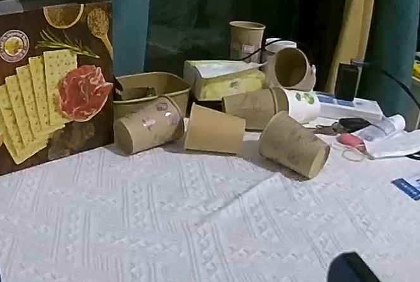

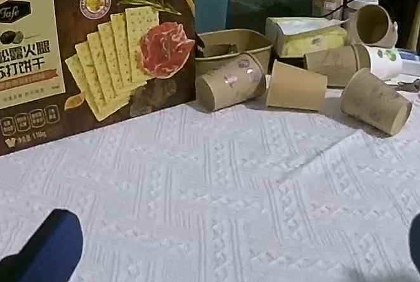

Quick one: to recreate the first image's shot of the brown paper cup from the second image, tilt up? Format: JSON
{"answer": "yes"}
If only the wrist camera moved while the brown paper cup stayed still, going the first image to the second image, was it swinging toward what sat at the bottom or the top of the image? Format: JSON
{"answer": "the bottom"}
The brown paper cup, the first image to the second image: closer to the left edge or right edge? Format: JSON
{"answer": "right edge"}
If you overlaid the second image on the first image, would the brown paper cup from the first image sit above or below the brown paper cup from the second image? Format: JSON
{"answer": "below"}
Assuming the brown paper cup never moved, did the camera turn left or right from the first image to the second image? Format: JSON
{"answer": "left"}
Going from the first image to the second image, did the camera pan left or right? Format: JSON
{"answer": "left"}
